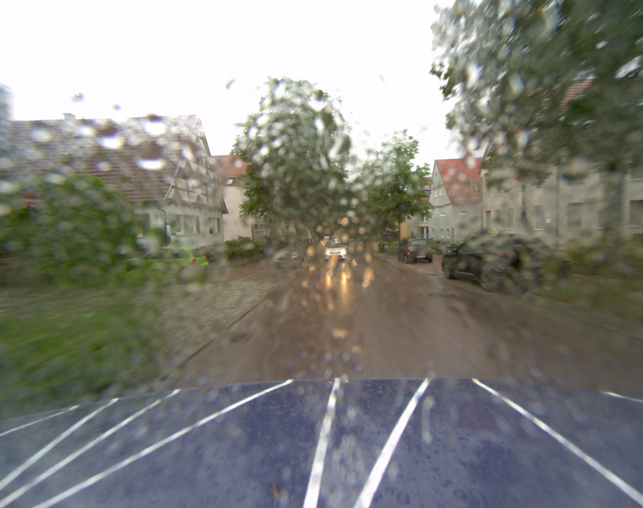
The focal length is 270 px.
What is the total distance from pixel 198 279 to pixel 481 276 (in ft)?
39.4

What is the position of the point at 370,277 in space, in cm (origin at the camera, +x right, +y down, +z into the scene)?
(221, 104, 1180)

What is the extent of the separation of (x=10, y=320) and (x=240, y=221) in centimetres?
2588

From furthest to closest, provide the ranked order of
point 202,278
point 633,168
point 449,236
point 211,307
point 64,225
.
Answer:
point 449,236, point 202,278, point 64,225, point 211,307, point 633,168

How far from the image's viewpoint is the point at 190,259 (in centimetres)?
1264

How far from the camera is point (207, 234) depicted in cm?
2126

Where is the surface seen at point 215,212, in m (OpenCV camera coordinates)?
(-8.80, -3.50, 22.98)

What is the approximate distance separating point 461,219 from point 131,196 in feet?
95.3

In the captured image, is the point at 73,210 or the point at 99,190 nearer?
the point at 73,210

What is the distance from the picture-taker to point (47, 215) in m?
9.46

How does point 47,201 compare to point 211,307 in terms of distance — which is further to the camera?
point 47,201

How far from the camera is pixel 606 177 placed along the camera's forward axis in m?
4.66

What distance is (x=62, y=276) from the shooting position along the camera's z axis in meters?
9.39

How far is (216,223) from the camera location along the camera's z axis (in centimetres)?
2329

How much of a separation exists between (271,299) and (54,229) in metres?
7.66

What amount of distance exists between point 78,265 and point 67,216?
1.68 meters

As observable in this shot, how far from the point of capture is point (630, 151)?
4246 millimetres

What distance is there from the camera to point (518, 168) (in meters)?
5.54

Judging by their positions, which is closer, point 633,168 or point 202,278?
point 633,168

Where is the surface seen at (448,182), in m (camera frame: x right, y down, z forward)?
(14.70, -8.17, 29.50)

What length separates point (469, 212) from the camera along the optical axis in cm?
2819

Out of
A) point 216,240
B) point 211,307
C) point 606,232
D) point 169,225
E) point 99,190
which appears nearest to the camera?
point 606,232

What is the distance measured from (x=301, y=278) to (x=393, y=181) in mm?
11980
